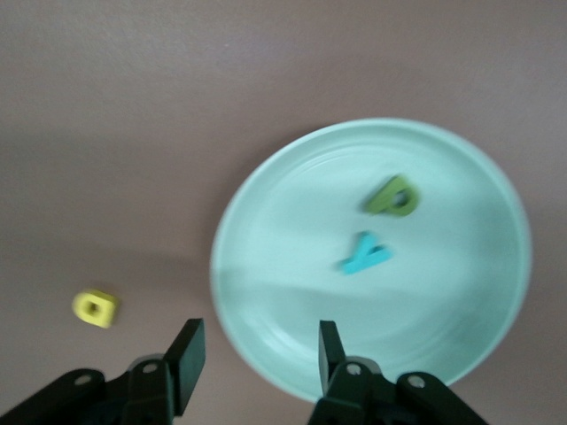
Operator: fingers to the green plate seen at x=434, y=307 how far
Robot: About 14.5 centimeters from the green plate seen at x=434, y=307.
